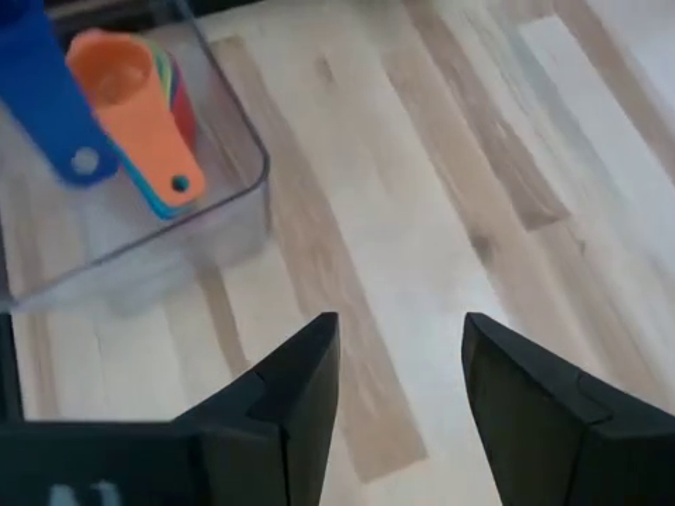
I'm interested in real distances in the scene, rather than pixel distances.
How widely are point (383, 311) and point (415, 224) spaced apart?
0.235ft

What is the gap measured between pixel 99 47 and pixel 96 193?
4.17 inches

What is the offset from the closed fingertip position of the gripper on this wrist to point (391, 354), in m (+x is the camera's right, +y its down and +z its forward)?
(0.021, 0.050, 0.200)

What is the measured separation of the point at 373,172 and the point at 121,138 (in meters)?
0.176

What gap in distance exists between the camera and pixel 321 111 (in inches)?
14.91

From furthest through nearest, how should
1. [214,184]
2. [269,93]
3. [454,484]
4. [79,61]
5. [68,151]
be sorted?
[269,93]
[214,184]
[79,61]
[454,484]
[68,151]

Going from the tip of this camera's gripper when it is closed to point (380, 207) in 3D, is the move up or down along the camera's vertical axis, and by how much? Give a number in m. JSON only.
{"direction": "up", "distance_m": 0.054}

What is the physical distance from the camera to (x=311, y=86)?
388 millimetres

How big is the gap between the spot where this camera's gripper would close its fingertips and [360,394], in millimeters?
205

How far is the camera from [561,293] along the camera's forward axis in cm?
32.0

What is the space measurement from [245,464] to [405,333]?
0.276 meters

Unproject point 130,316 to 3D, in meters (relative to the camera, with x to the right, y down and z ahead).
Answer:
(-0.143, 0.044, 0.322)

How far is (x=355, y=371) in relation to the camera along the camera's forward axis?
305 millimetres

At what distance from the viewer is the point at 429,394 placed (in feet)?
0.979

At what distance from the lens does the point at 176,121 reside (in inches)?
12.37

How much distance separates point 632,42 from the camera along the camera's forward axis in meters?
0.398

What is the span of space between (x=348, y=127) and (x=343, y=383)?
202mm

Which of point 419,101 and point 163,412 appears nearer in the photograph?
point 163,412

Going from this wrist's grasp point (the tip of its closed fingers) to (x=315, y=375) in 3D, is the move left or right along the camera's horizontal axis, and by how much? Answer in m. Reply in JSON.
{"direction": "left", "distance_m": 0.020}

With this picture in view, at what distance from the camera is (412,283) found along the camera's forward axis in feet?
1.067

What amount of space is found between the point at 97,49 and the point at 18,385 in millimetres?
229

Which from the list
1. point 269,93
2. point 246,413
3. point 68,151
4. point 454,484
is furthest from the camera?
point 269,93

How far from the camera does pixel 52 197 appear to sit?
0.356m

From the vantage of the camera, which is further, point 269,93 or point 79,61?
point 269,93

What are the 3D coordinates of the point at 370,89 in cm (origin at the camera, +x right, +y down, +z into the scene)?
(2.9, -13.9, 38.5)

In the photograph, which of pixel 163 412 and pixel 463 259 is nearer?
pixel 163 412

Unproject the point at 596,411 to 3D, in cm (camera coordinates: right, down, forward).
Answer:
(3.5, 2.2, 6.0)
